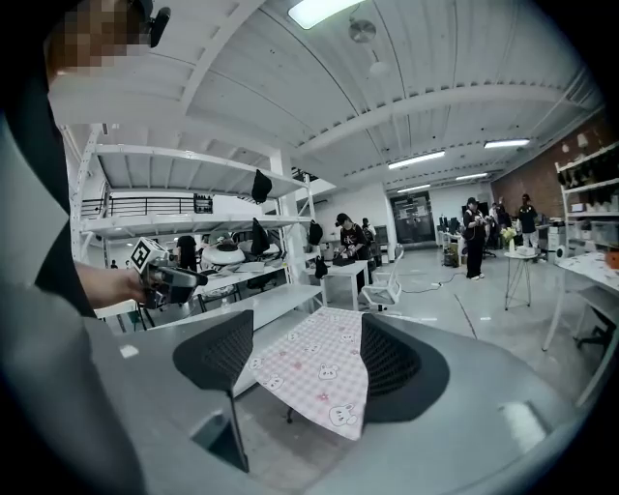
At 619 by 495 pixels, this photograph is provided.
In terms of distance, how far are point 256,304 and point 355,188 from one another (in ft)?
13.90

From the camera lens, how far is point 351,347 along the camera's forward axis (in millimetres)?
588

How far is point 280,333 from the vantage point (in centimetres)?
135.1

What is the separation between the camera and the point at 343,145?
2.34 metres

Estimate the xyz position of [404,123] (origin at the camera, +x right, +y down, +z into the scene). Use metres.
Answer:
(1.464, -1.861, 1.636)

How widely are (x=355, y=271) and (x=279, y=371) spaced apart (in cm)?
134.7

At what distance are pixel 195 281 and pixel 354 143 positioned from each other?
2.95 meters

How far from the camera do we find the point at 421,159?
2096mm

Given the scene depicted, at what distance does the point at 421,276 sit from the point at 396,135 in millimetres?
2757

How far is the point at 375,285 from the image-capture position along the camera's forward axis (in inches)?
60.75

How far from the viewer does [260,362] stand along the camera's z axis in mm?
546

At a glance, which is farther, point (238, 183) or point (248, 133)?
point (248, 133)

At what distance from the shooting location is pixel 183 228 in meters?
0.87

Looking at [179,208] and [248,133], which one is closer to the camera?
[248,133]

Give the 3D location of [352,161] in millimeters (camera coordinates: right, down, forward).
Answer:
(944, -1823, 2966)

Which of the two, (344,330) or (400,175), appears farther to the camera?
(400,175)

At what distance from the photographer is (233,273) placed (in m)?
0.94

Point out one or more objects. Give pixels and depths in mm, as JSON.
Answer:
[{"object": "cloth", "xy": [319, 372], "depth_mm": 469}]
